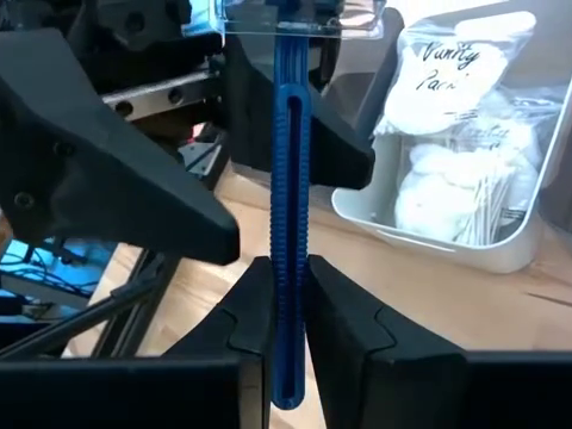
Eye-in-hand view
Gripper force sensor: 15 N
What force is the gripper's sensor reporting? The gripper's force sensor is reporting 15 N.
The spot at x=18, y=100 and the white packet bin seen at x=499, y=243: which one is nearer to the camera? spot at x=18, y=100
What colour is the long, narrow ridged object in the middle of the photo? Dark blue
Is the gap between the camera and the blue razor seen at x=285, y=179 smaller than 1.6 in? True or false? False
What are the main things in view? Black gripper fingers, a long ridged plastic object, a pale bin, clear plastic bags, cotton swabs
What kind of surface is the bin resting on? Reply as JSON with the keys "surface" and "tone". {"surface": "wooden tabletop", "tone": "light"}
